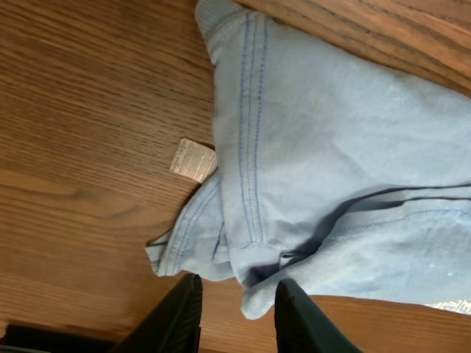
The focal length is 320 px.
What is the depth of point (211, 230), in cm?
22.9
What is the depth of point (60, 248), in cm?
24.7
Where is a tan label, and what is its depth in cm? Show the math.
Position in the image: (194, 163)
Endpoints: (176, 154), (214, 169)
Apparent size = √((214 − 176)² + (169 − 154)²) = 41 px
Real size ≈ 2.5 cm
Depth = focal length × real size ÷ apparent size = 320 × 2.5 ÷ 41 = 19.5 cm
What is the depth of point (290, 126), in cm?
17.1
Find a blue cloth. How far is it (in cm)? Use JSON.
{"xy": [375, 196], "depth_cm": 20.0}
